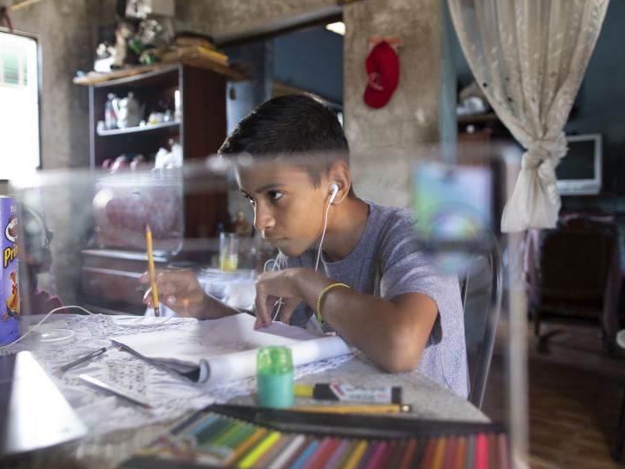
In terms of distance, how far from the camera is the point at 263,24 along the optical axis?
3.20 m

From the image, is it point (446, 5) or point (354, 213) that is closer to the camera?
point (354, 213)

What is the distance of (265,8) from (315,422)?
317cm

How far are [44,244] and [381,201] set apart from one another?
65.9 inches

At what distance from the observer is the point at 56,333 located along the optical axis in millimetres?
864

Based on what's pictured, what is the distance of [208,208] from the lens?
3.27 meters

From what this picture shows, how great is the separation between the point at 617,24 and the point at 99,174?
4835 mm

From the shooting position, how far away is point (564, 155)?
89.1 inches

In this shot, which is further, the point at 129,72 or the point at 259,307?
the point at 129,72

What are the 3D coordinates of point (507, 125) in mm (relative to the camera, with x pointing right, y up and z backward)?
(936, 523, -2328)

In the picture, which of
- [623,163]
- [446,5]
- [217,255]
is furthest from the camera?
[623,163]

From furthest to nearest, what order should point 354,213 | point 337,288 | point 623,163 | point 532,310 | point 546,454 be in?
1. point 623,163
2. point 532,310
3. point 546,454
4. point 354,213
5. point 337,288

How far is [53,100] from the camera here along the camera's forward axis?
373 cm

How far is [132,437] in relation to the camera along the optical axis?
18.2 inches

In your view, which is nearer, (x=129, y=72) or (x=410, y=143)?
(x=410, y=143)

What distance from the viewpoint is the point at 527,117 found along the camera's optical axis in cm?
226

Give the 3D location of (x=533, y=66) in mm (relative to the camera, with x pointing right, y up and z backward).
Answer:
(1025, 779, -2233)

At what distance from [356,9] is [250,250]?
1.48m

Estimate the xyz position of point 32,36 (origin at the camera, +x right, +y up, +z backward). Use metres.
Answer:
(-2.06, 1.46, -3.62)

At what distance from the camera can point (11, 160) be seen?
3441 millimetres

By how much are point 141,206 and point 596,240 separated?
2.99 m

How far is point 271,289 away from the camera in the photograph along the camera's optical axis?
0.82 m

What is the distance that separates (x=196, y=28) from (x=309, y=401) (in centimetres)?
354
